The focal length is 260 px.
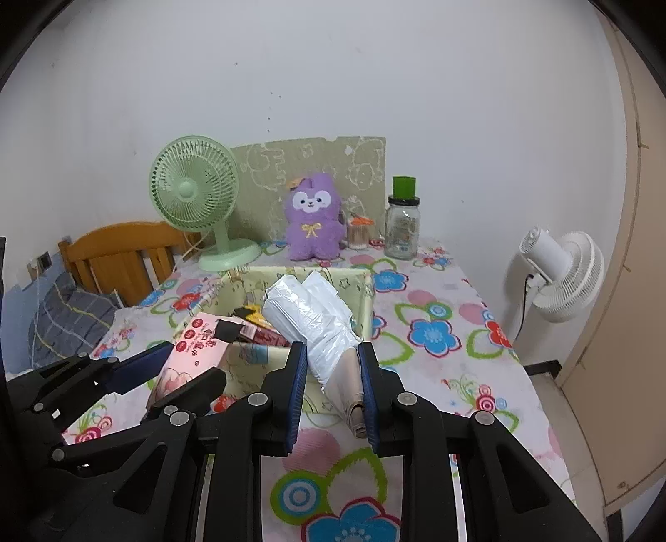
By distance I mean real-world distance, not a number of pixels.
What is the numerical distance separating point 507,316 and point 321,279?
3.111ft

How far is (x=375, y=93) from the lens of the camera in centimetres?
50.5

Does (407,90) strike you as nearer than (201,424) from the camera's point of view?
No

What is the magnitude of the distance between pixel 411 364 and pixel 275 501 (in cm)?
22.5

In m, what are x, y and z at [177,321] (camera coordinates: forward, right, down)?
(0.404, -0.280, 0.064)

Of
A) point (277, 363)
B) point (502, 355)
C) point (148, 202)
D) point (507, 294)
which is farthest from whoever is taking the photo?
point (507, 294)

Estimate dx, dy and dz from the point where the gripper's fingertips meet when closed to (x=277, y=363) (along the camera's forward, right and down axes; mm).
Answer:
(81, -47, 30)

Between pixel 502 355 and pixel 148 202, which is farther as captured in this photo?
pixel 148 202

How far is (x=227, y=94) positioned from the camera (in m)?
0.510

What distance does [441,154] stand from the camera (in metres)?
0.569

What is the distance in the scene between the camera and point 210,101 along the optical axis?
517mm

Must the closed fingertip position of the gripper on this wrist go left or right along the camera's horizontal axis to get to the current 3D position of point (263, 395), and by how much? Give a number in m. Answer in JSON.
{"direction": "left", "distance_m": 0.024}

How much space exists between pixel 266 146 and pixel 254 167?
0.066m

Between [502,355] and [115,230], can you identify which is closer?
[502,355]

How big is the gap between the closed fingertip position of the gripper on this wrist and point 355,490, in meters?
0.153

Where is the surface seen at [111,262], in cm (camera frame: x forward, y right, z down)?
(75.2, -88.7, -9.6)

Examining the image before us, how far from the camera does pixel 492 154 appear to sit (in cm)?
54.3

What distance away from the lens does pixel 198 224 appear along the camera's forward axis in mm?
493

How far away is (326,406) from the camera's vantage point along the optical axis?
9.25 inches

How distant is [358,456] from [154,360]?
19.5cm

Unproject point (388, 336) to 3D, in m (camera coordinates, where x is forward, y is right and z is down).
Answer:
(0.355, 0.082, 0.072)

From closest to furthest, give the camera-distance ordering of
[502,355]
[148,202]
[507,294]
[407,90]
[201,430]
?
[201,430] → [502,355] → [407,90] → [148,202] → [507,294]

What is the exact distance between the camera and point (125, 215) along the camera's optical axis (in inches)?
26.94

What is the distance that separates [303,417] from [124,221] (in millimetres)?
938

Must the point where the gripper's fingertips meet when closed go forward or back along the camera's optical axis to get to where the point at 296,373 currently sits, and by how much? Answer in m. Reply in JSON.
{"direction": "back", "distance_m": 0.036}

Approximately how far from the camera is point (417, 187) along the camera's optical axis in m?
0.622

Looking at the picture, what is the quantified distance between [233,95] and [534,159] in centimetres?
88.7
